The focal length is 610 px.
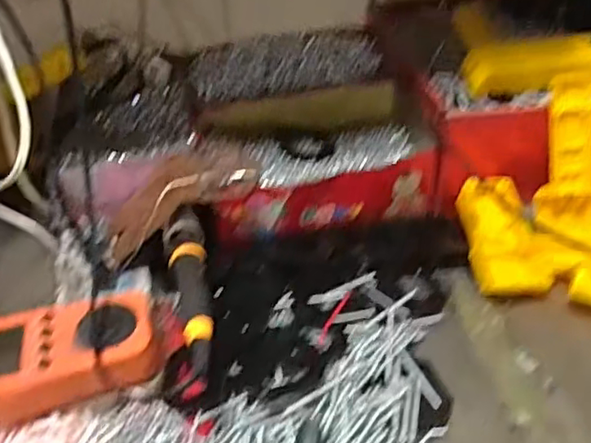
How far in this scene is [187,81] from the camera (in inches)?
25.52

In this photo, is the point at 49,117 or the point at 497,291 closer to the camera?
the point at 497,291

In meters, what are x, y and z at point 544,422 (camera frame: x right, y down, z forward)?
(0.170, 0.137, 0.415)

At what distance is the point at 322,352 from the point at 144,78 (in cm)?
37.2

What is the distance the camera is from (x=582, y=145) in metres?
0.510

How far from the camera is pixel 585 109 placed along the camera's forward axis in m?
0.501

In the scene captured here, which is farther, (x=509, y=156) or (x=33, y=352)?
(x=509, y=156)

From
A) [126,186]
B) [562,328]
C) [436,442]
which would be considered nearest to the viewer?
[436,442]

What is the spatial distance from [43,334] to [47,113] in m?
0.306

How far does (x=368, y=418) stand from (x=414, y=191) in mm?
217

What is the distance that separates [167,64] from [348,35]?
20.8 cm

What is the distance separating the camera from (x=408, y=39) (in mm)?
661

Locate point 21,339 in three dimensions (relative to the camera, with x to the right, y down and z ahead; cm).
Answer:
(-18.8, 8.1, 41.8)

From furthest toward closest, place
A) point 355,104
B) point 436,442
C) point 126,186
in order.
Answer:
point 355,104 → point 126,186 → point 436,442

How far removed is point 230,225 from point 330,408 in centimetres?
18.9

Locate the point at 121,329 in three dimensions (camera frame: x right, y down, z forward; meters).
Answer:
(-0.119, 0.074, 0.414)

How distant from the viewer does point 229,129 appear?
1.999 feet

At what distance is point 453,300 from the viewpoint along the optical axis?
0.500 metres

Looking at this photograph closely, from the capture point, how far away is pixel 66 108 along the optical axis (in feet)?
2.142

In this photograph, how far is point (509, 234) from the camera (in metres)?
0.531

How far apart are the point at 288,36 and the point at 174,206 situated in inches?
12.32

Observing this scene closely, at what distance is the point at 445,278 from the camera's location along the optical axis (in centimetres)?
52.5

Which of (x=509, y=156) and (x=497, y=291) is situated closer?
(x=497, y=291)
